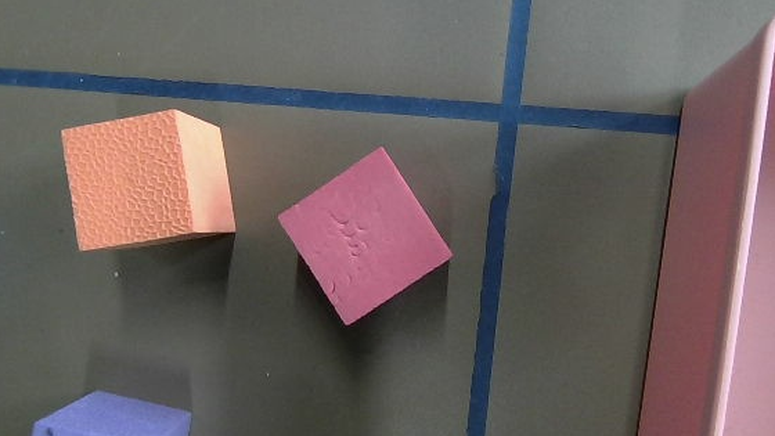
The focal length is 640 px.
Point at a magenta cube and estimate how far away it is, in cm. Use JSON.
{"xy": [364, 234], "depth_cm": 29.7}
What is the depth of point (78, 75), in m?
0.371
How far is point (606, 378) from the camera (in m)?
0.342
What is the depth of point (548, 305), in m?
0.344
